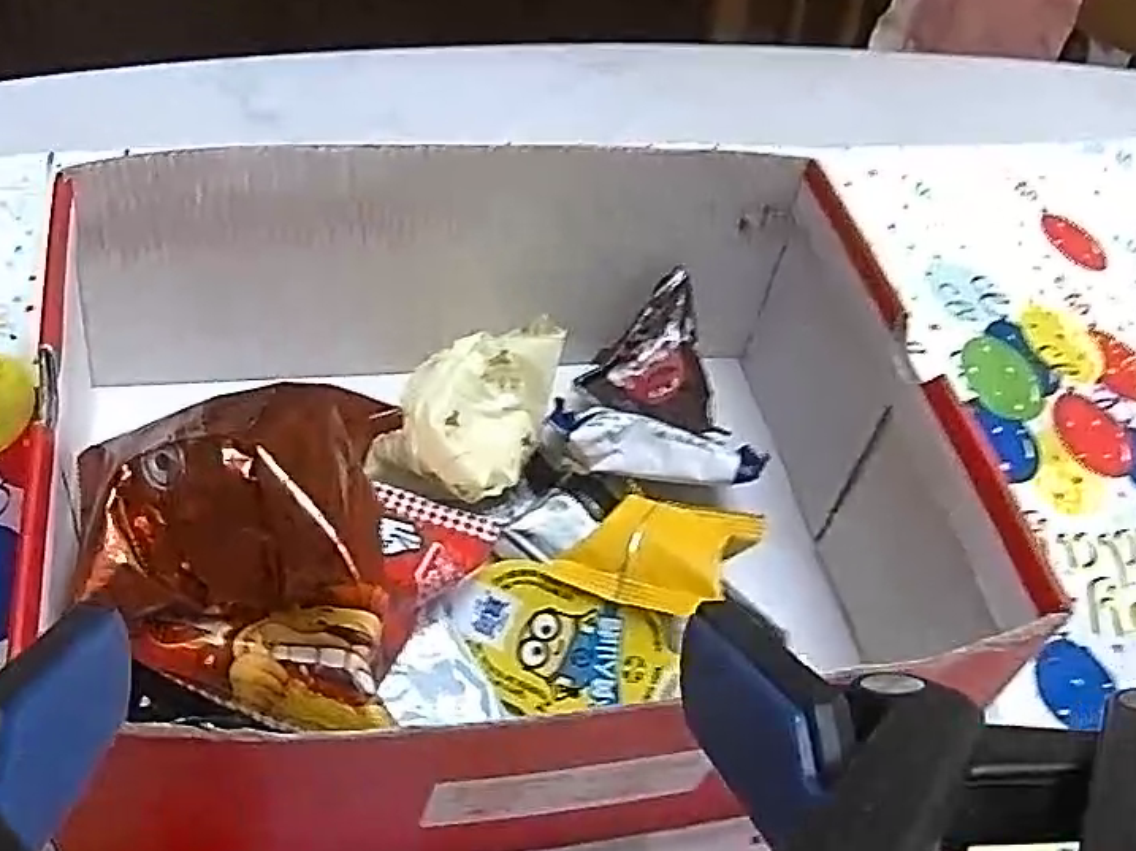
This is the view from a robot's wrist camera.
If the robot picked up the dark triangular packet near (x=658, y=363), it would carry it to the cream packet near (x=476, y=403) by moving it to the left in the frame.
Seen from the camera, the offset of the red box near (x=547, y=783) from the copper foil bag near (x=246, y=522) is 0.078 meters to the right, 0.069 meters down and 0.009 meters back.
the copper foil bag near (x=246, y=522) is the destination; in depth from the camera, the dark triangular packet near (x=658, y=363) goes closer
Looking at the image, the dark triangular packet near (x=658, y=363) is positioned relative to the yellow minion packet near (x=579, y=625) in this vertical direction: up.
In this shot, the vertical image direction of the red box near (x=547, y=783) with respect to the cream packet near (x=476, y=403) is down.
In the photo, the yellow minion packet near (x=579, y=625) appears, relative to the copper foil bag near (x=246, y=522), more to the right.
